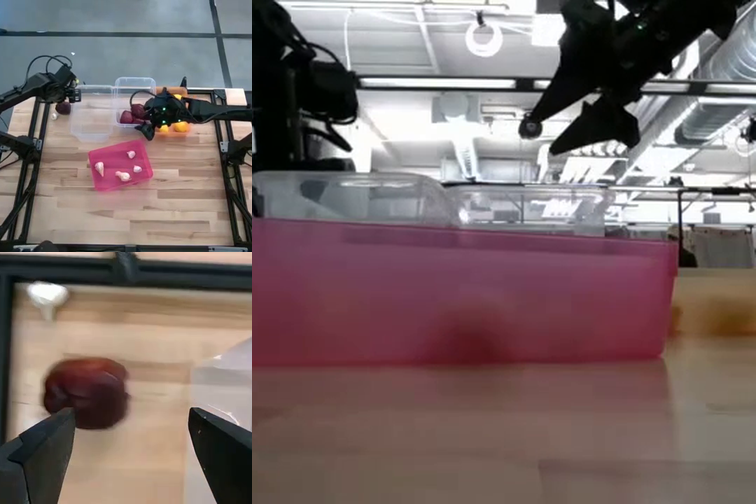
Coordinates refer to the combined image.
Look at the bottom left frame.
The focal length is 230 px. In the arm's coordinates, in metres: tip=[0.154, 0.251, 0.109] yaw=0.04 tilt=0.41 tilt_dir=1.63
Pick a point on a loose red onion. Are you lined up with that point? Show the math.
Loose red onion: at (87, 392)
Where the gripper would land: (128, 409)
Error right in the picture ≈ -0.031 m
Error up in the picture ≈ 0.013 m
Picture right, in the arm's axes = (cos(yaw), sin(yaw)) = (cos(0.04), sin(0.04)) = (0.999, 0.040)
Picture up, in the arm's axes = (-sin(yaw), cos(yaw)) = (-0.040, 0.999)
Move = error right * picture right + error up * picture up = -0.031 * (0.999, 0.040) + 0.013 * (-0.040, 0.999) = (-0.031, 0.012) m
New position = tip + move = (0.154, 0.251) + (-0.031, 0.012) = (0.123, 0.263) m
Length of the move = sqrt((-0.031)^2 + 0.012^2) = 0.033 m
Lined up (within 0.02 m)? 0.033 >= 0.02, so no
